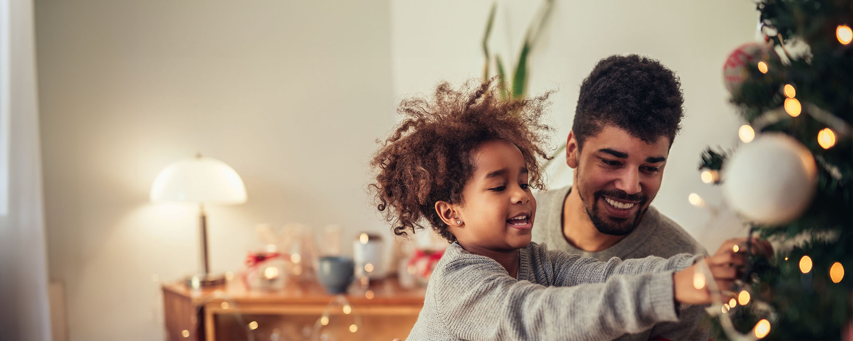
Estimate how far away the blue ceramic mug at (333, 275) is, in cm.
214.6
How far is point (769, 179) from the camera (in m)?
0.481
